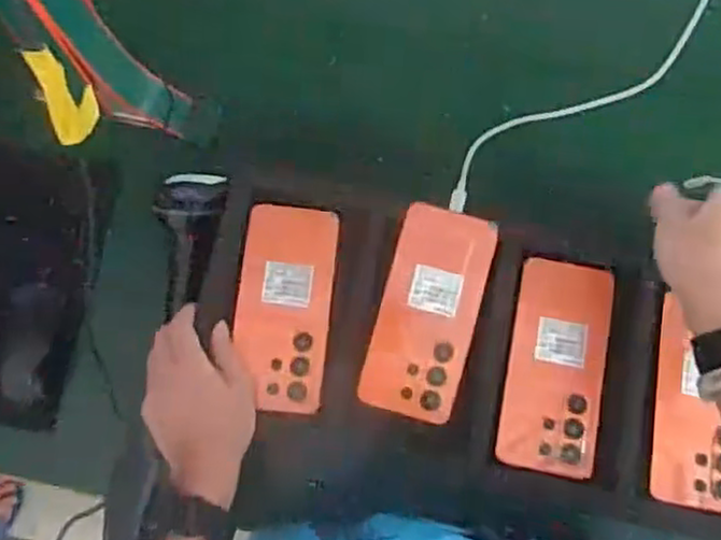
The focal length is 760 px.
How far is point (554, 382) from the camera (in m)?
0.62
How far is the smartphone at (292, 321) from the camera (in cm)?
62.8
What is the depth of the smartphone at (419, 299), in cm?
61.9
